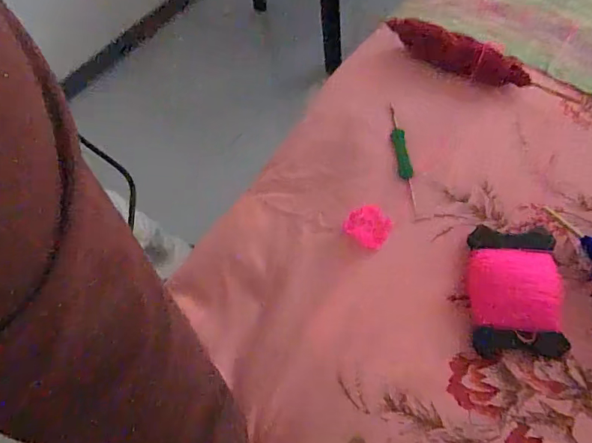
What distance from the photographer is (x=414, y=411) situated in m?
0.41

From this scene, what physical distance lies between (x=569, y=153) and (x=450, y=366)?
279mm

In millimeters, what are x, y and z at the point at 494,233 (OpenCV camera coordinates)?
(206, 12, 476)

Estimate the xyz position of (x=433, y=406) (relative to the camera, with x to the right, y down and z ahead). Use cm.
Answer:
(12.4, 16.8, 41.5)

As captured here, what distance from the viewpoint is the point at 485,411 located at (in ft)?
1.33

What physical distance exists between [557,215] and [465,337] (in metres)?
0.17

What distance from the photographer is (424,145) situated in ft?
1.75

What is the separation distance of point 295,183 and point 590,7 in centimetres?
46.5

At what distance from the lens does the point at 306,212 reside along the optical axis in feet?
1.78

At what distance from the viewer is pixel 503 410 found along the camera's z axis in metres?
0.40

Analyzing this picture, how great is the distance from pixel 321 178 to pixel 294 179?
34mm

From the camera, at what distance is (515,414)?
1.310ft

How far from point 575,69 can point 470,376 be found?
0.41 metres

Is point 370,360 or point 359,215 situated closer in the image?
point 370,360

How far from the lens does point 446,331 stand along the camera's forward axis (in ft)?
1.47

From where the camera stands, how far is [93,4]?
0.61m

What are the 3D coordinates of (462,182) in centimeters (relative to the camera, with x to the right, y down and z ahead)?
(18.4, -4.3, 50.6)

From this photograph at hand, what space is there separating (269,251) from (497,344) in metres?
0.26

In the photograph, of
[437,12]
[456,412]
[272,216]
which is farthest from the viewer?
[437,12]

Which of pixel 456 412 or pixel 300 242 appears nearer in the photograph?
pixel 456 412

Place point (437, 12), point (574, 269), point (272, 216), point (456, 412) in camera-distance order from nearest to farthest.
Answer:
point (456, 412) → point (574, 269) → point (272, 216) → point (437, 12)

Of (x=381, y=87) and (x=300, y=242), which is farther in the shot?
(x=381, y=87)

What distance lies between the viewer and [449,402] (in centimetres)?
41.4
